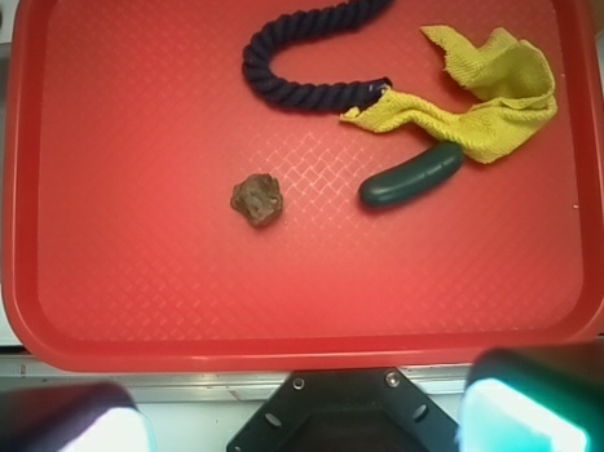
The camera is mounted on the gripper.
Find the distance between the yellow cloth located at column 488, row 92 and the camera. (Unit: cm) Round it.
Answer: approx. 29 cm
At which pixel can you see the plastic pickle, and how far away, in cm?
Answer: column 410, row 176, 28 cm
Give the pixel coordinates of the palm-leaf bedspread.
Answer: not in frame
